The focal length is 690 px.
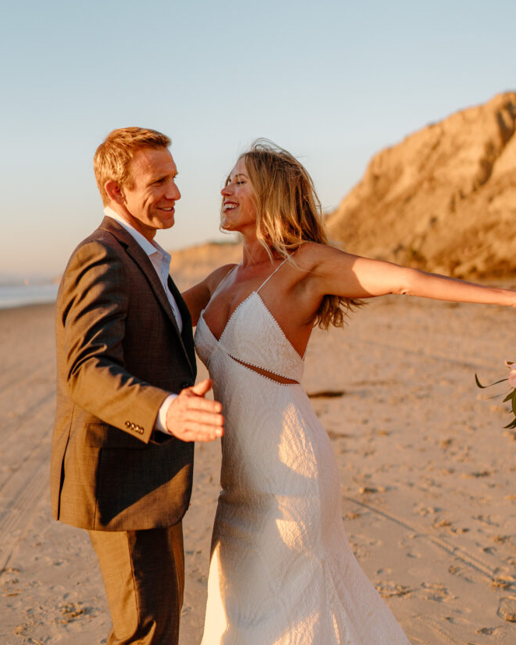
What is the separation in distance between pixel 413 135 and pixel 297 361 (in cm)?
5472

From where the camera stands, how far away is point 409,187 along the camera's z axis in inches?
1994

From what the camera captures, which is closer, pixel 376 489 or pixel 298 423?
pixel 298 423

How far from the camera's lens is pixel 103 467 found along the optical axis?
234 centimetres

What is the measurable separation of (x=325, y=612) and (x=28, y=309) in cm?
4154

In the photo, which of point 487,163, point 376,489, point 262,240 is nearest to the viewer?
point 262,240

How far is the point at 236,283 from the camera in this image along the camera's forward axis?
319 cm

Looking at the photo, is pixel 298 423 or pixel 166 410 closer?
pixel 166 410

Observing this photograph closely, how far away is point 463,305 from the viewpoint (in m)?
22.2

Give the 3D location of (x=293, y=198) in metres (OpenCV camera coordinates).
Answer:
(0.16, -0.55, 3.06)

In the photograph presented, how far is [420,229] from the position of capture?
4313 centimetres

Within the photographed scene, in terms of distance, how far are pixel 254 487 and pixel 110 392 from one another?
0.93m

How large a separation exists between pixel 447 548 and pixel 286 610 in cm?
274

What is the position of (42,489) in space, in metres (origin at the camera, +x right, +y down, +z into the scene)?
(-2.08, 1.61, 6.66)

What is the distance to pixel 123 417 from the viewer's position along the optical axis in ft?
6.84

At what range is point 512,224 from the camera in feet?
115

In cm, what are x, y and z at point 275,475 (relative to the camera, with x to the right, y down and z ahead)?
(7, 61, 274)

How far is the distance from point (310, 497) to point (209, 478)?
4.31m

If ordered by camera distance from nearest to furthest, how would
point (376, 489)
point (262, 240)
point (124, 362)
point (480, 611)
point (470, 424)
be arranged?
1. point (124, 362)
2. point (262, 240)
3. point (480, 611)
4. point (376, 489)
5. point (470, 424)

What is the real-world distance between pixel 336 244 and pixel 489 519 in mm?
3230

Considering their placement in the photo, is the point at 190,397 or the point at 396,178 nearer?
the point at 190,397

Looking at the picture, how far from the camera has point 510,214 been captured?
36354 millimetres

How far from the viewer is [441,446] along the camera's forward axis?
7.45 m
